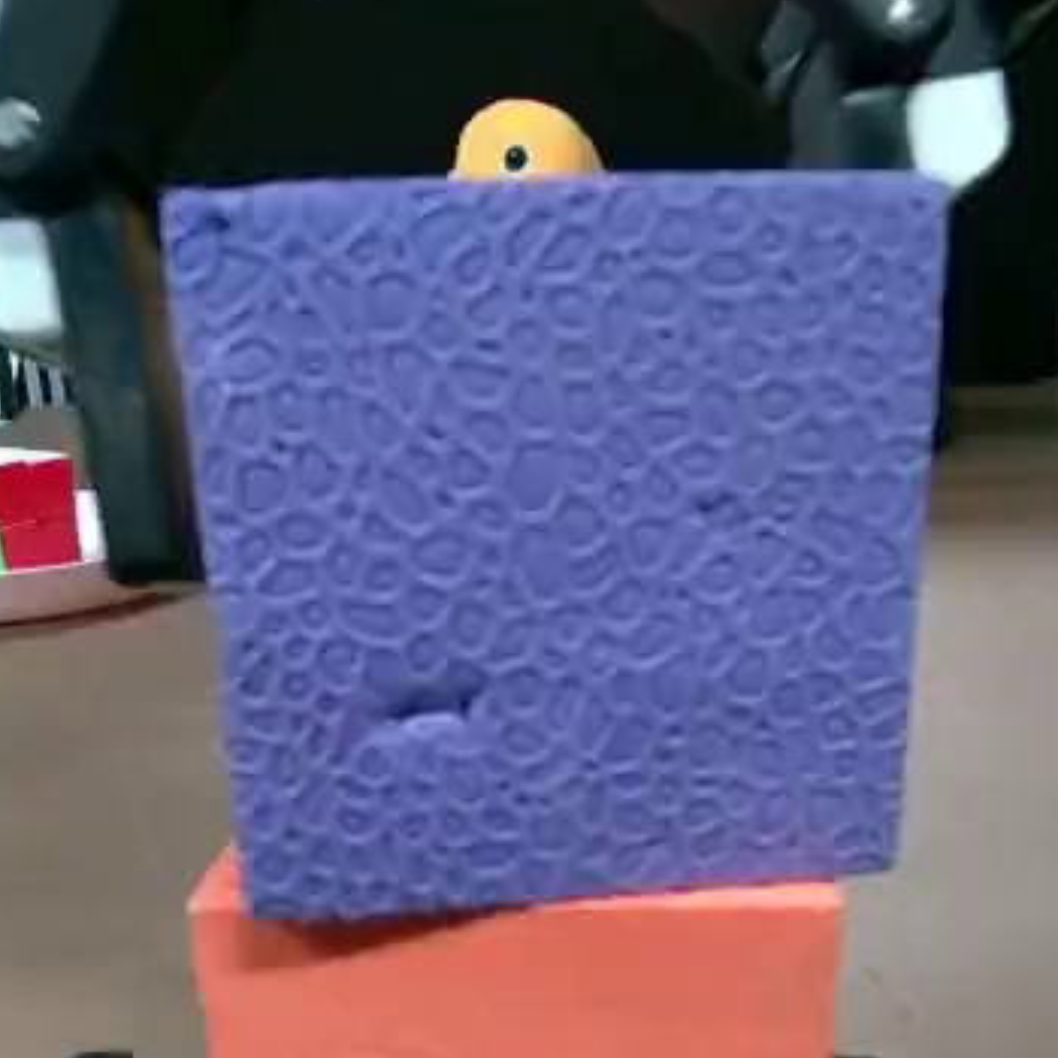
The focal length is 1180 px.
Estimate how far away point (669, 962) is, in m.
0.104
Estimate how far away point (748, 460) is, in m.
0.093
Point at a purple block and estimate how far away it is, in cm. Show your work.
Position in the image: (560, 451)
Opposite edges: (205, 556), (921, 531)
Apparent size = √((921 - 205)² + (556 - 531)²) = 716 px
Real size ≈ 5.7 cm
Distance from the camera = focal length · real size / apparent size = 1180 · 5.7 / 716 = 9.4 cm
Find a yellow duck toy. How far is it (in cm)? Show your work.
Position in the image: (515, 140)
Opposite edges: (460, 139), (587, 139)
Apparent size = 587 - 460 = 127 px
Real size ≈ 8.7 cm
Distance from the camera = focal length · real size / apparent size = 1180 · 8.7 / 127 = 80.8 cm
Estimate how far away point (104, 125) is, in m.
0.134
